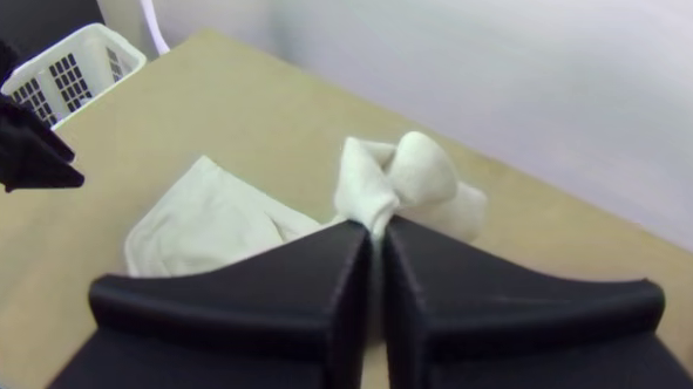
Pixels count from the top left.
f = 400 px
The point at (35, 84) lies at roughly 80 cm from the camera.
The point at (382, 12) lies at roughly 52 cm from the camera.
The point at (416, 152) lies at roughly 11 cm from the camera.
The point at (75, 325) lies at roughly 36 cm from the camera.
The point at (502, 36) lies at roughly 43 cm from the camera.
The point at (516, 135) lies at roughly 51 cm from the camera.
